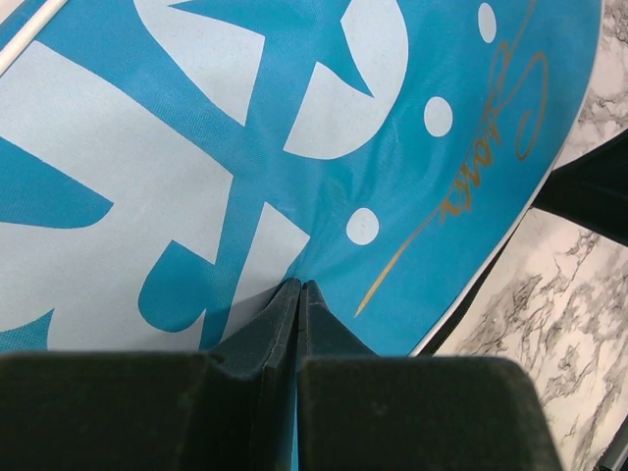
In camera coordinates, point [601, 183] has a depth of 21 cm.
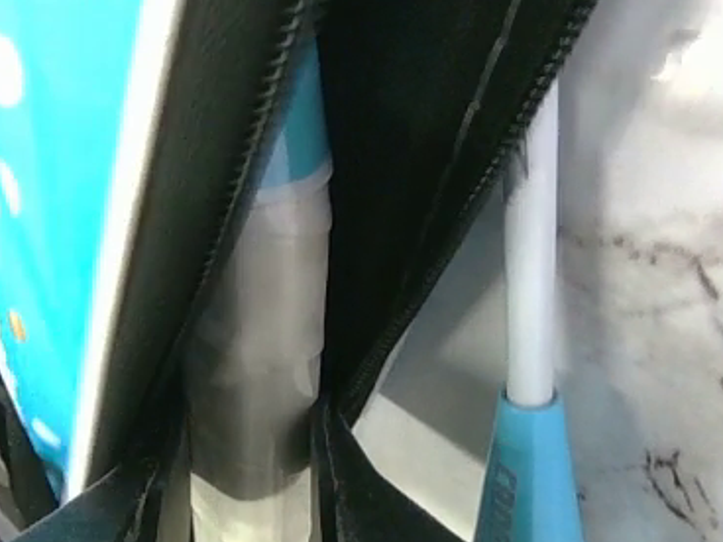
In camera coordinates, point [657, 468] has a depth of 12 cm.
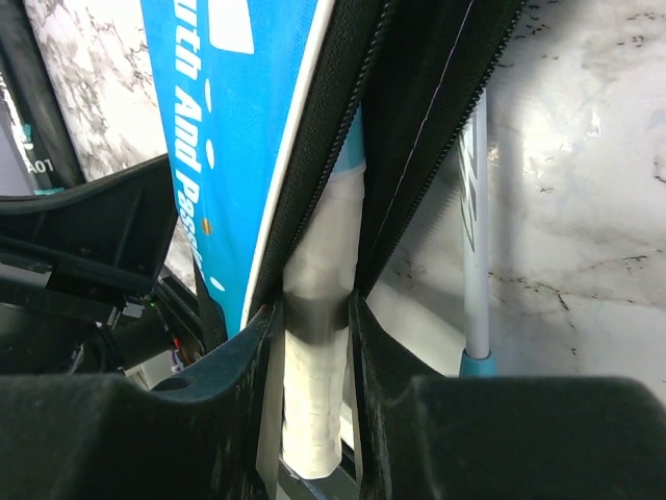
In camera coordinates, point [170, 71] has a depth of 17 cm.
